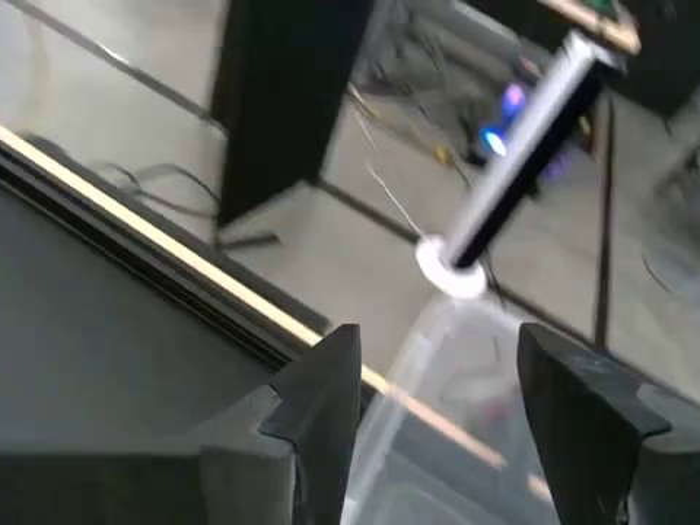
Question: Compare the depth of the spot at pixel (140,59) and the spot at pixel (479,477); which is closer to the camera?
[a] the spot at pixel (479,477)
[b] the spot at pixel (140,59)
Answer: a

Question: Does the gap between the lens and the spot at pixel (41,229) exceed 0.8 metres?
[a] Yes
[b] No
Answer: b

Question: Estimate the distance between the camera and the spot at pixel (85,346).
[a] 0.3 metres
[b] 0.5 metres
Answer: a

